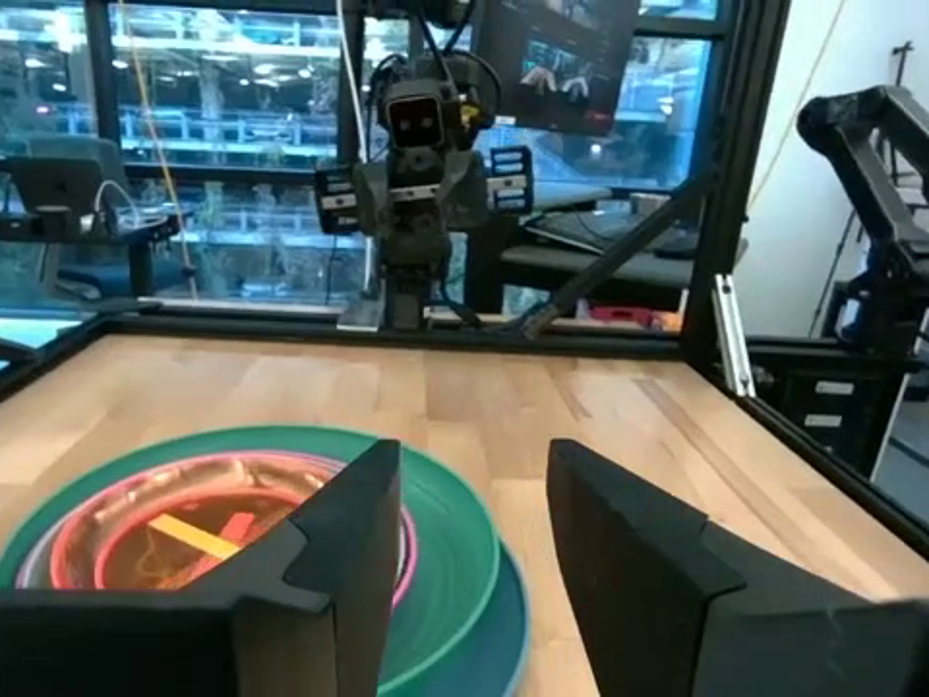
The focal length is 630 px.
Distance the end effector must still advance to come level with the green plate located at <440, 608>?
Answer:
About 157 mm
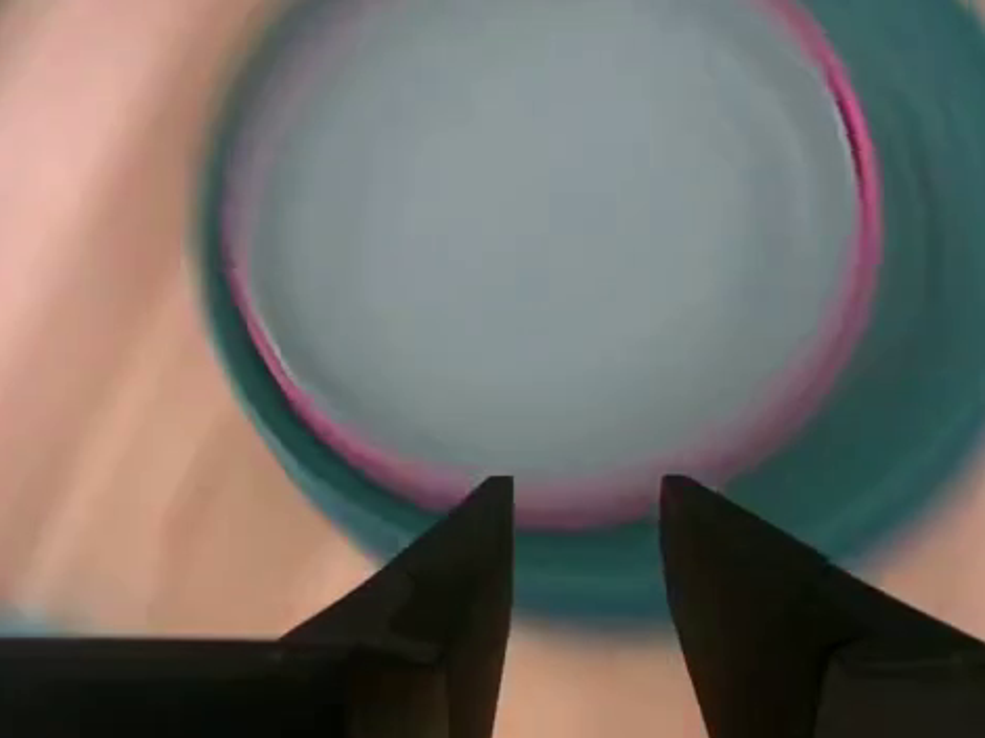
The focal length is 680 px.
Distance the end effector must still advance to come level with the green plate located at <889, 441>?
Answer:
About 98 mm
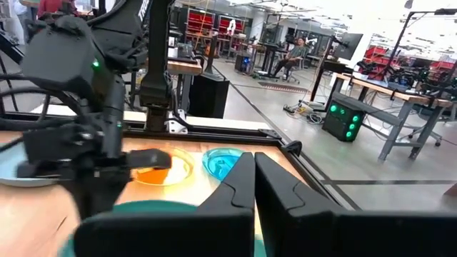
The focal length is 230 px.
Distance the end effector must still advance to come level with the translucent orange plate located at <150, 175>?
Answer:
About 302 mm
